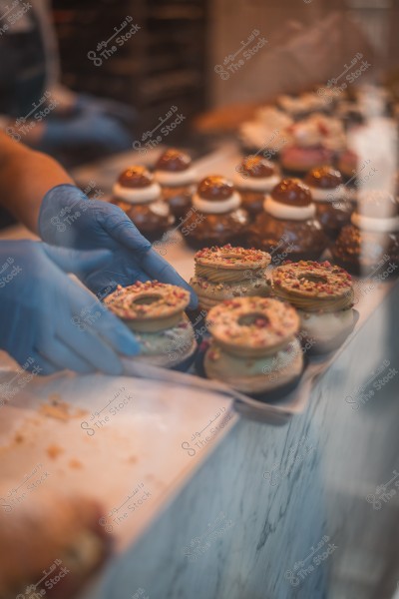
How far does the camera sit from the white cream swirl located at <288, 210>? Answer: 102.6 centimeters
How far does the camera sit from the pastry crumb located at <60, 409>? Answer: 70.7 centimeters
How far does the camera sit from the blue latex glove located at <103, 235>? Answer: 76.1 centimeters
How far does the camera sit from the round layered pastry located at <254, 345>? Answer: 73.9 centimeters
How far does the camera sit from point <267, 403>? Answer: 74.8 centimeters
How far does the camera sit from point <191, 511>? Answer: 68.0 centimeters
